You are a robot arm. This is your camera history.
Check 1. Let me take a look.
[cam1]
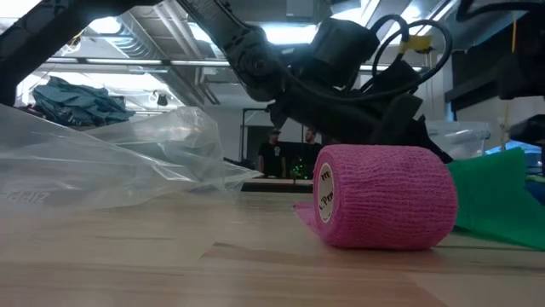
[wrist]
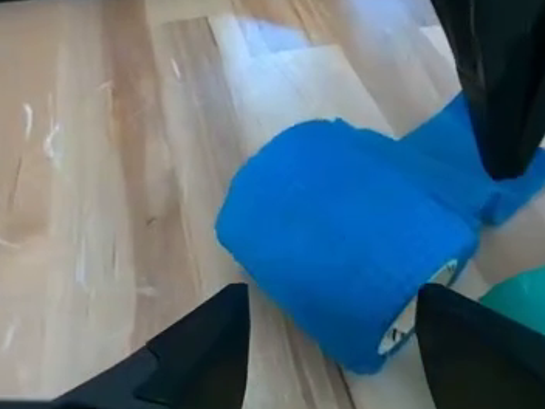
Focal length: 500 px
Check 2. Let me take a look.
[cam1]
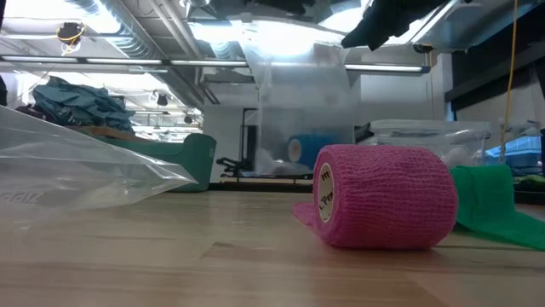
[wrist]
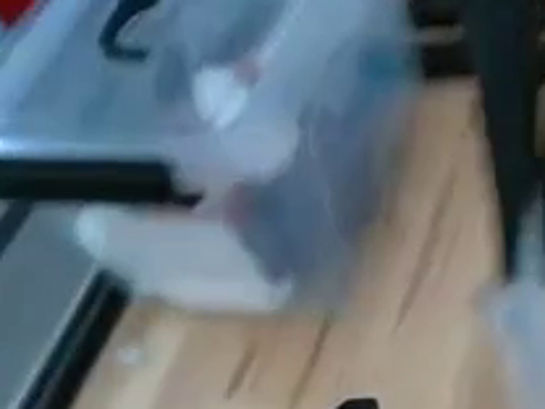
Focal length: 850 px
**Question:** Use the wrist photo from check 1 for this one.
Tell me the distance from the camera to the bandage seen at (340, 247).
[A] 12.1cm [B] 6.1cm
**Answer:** [A]

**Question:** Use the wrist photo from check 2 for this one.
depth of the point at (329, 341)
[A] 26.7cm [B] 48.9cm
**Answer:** [B]

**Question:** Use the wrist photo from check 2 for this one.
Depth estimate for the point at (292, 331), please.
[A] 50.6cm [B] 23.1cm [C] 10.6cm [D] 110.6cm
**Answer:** [A]

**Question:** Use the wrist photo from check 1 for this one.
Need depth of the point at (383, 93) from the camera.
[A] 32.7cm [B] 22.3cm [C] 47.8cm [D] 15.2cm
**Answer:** [B]

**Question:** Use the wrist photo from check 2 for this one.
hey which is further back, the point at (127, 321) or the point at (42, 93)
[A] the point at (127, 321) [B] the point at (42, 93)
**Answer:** [A]

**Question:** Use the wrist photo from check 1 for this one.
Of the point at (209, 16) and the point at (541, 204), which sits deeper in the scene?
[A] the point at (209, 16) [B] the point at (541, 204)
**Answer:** [A]

